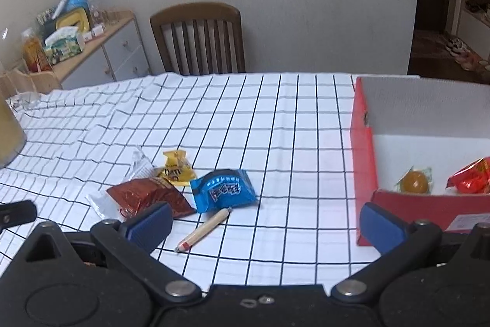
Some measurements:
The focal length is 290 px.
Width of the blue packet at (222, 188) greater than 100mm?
no
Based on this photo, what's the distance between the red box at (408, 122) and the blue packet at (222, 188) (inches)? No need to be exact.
roughly 12in
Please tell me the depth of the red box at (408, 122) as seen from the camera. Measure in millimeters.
roughly 421mm
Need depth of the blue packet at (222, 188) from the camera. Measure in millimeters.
roughly 353mm
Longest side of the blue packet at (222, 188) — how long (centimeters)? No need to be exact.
roughly 8cm
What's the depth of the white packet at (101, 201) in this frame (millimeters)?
roughly 352mm
